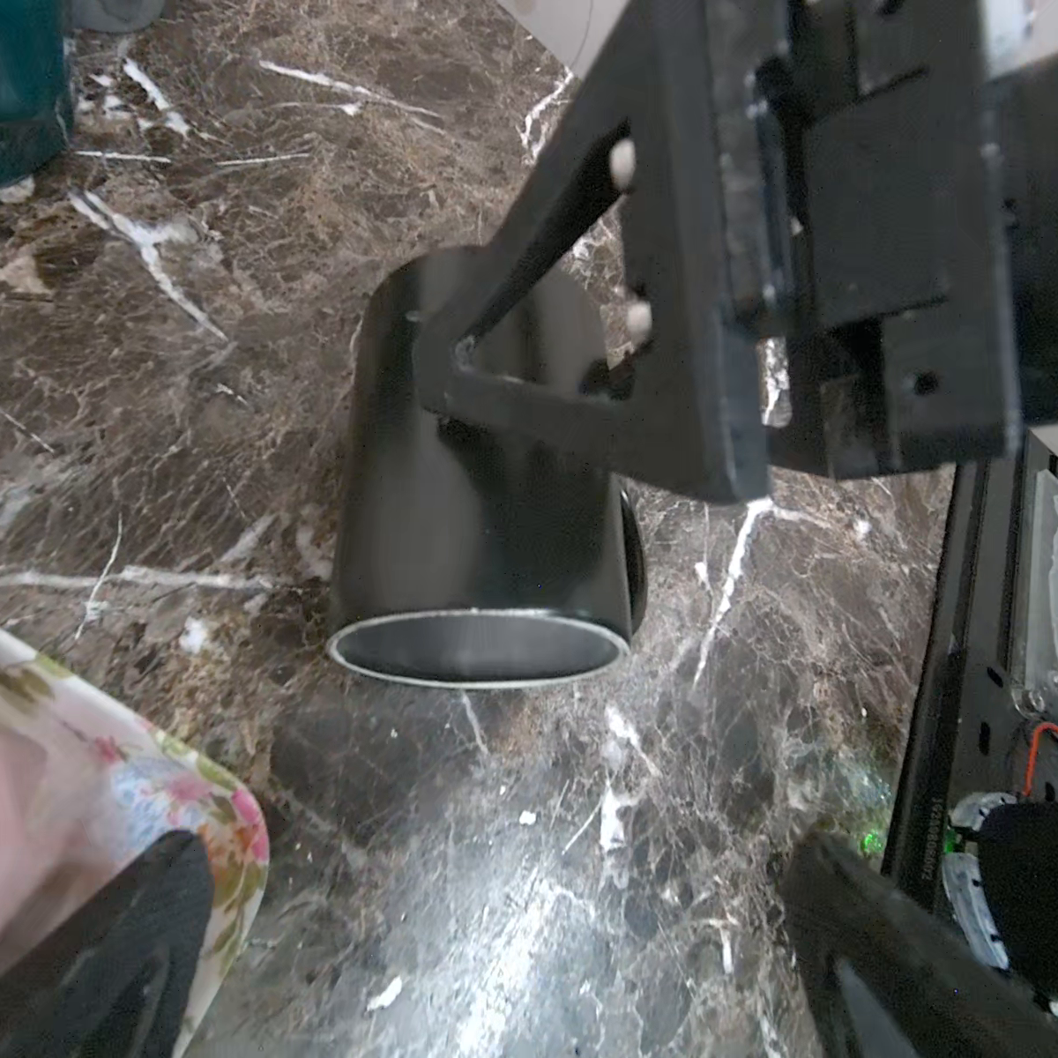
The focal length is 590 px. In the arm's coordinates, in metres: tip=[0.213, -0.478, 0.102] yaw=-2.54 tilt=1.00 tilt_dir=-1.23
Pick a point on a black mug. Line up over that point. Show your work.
Black mug: pixel (489, 560)
Where the gripper would land: (384, 862)
Gap right in the picture ≈ 0.003 m
Gap up in the picture ≈ 0.055 m
Picture right, in the arm's axes = (cos(yaw), sin(yaw)) = (cos(-2.54), sin(-2.54)) = (-0.824, -0.566)
Picture up, in the arm's axes = (-sin(yaw), cos(yaw)) = (0.566, -0.824)
Move = gap right * picture right + gap up * picture up = 0.003 * (-0.824, -0.566) + 0.055 * (0.566, -0.824) = (0.029, -0.047) m
New position = tip + move = (0.213, -0.478) + (0.029, -0.047) = (0.242, -0.525) m
Length of the move = sqrt(0.029^2 + (-0.047)^2) = 0.055 m
Lined up before moving (within 0.02 m)? 0.055 >= 0.02, so no
